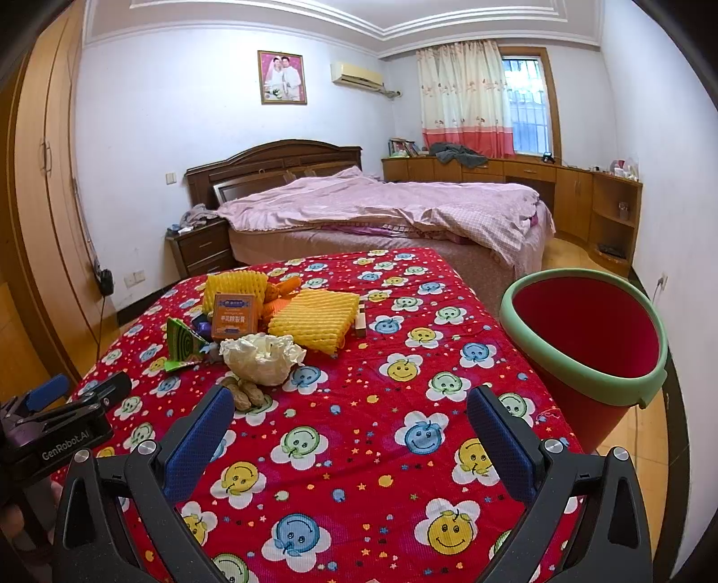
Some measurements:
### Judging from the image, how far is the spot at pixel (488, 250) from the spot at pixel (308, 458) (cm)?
79.9 cm

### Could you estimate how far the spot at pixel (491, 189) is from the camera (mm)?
1670 mm

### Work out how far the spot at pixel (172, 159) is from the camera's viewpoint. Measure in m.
1.608 m

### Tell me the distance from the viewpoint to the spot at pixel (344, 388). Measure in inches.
9.0 in

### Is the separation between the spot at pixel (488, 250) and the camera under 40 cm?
no

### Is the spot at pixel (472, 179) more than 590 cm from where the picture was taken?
no

